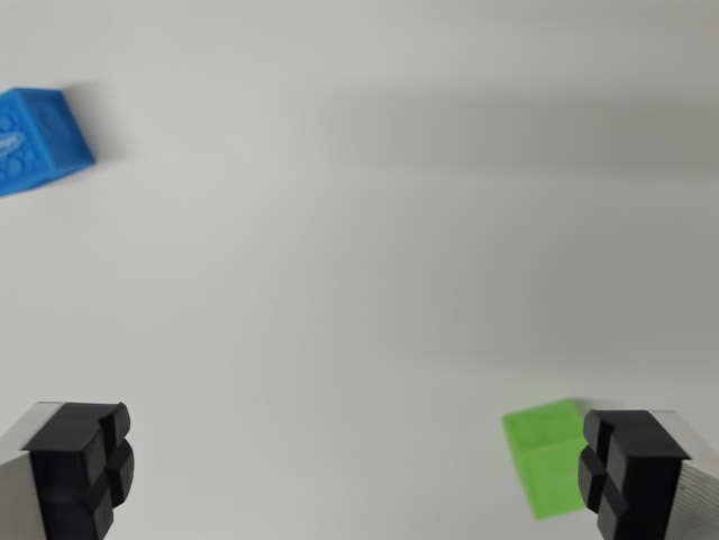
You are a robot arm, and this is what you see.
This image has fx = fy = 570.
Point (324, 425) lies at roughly 44.2 cm from the camera.
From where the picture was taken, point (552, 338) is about 41.7 cm away.
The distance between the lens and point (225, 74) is 37.5 cm.
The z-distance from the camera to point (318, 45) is 36.8 cm.
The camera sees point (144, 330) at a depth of 42.5 cm.
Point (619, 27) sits 36.0 cm from the camera.
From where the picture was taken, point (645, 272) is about 40.2 cm away.
